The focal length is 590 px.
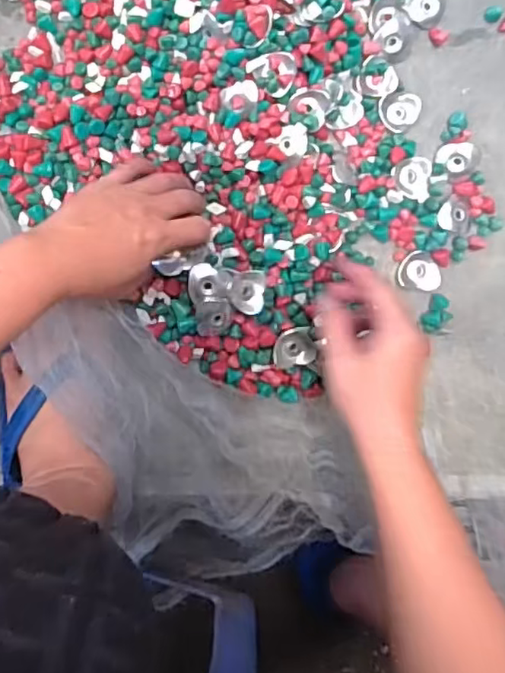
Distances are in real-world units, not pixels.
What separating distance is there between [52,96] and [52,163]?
0.062 meters

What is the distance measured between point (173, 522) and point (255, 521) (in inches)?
2.97

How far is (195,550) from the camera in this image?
27.70 inches

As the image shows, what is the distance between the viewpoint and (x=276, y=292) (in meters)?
0.514

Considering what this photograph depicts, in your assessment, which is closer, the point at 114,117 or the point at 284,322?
the point at 114,117

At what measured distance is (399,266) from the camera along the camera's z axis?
1.798 feet

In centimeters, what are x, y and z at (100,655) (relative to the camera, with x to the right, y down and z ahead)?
(-5.1, 10.2, 21.5)

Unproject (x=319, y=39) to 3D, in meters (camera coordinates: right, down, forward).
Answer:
(0.057, -0.254, 0.474)

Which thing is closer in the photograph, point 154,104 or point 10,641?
point 10,641

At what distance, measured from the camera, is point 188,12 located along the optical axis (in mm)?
455

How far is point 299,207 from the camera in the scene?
0.515 metres

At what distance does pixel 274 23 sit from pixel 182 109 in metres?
0.106

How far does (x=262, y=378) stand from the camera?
0.532 m

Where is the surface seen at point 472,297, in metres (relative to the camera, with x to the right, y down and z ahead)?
(0.196, -0.041, 0.559)

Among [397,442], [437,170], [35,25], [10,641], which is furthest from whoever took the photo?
[437,170]

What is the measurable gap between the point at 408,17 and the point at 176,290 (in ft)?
1.037

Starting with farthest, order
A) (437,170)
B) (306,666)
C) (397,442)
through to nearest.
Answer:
(306,666), (437,170), (397,442)

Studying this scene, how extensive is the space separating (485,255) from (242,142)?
243 millimetres

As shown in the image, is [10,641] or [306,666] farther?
[306,666]

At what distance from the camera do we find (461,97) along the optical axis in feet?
1.709

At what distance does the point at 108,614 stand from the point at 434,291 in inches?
16.12

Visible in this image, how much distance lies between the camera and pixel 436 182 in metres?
0.533

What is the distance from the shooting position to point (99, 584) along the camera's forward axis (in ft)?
0.809
